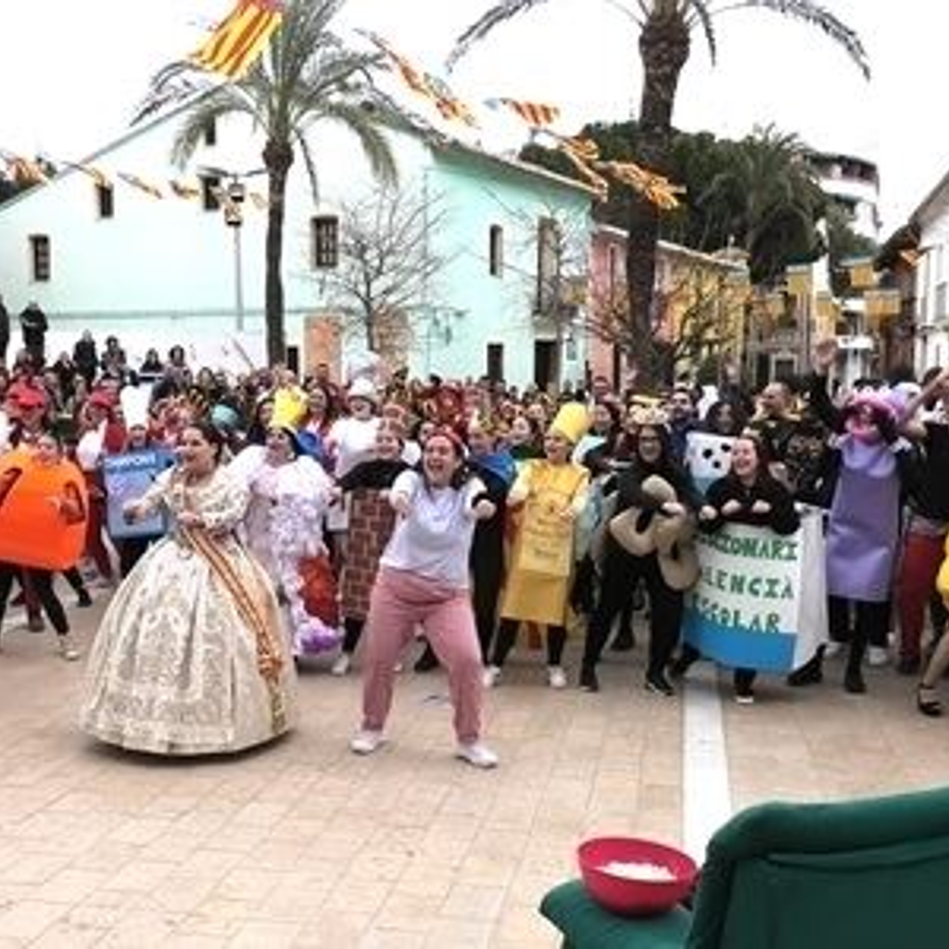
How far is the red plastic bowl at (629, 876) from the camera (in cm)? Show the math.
Endpoints: (575, 857), (699, 876)
True span ~ 26.6 cm
Apparent span = sqrt((699 - 575)**2 + (876 - 857)**2) = 125 px
Focal length ~ 1330 px
Depth = focal length * true span / apparent span = 1330 * 26.6 / 125 = 283.0 cm
